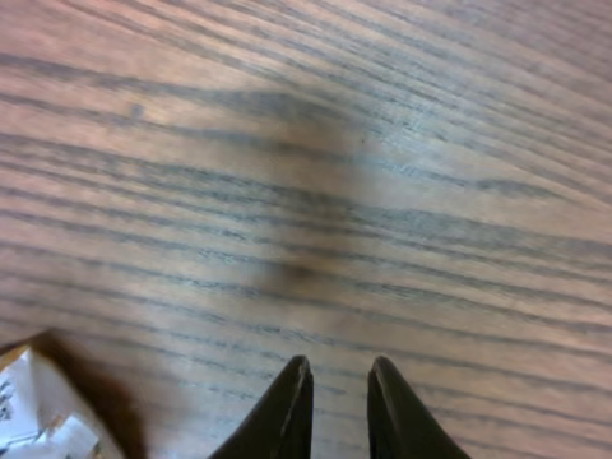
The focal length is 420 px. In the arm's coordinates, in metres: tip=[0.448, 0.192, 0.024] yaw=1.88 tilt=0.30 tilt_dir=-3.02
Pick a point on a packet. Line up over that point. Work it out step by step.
Packet: pixel (12, 412)
Going straight down, the gripper lands at: (332, 332)
Gap right in the image ≈ -0.086 m
Gap up in the image ≈ -0.018 m
Image right, in the arm's axes = (cos(yaw), sin(yaw)) = (cos(1.88), sin(1.88)) = (-0.304, 0.953)
Image up, in the arm's axes = (-sin(yaw), cos(yaw)) = (-0.953, -0.304)
Move = gap right * image right + gap up * image up = -0.086 * (-0.304, 0.953) + (-0.018) * (-0.953, -0.304) = (0.043, -0.076) m
New position = tip + move = (0.448, 0.192) + (0.043, -0.076) = (0.491, 0.116) m
Distance to move = sqrt(0.043^2 + (-0.076)^2) = 0.087 m
Lined up already (within 0.02 m)? 0.087 >= 0.02, so no
